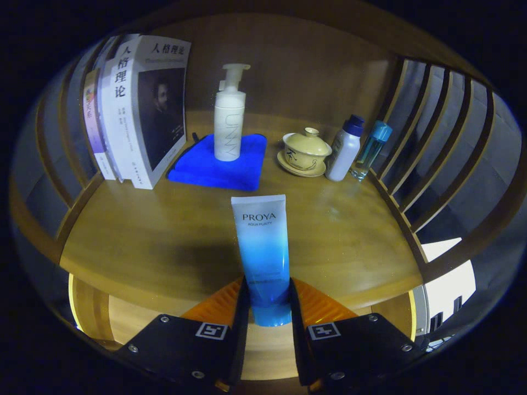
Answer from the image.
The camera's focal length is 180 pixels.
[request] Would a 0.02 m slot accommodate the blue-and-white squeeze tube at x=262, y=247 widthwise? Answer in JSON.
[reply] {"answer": false}
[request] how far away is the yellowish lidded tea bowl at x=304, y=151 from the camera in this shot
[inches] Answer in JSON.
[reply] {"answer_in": 9.7}
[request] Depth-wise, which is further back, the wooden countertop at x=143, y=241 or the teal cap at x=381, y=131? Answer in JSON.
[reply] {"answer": "teal cap"}
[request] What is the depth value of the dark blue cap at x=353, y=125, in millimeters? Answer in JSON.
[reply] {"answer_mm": 219}
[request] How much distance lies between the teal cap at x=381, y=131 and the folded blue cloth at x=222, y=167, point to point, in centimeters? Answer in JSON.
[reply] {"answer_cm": 27.1}
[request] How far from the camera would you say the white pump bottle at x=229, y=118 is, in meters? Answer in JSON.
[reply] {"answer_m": 0.213}
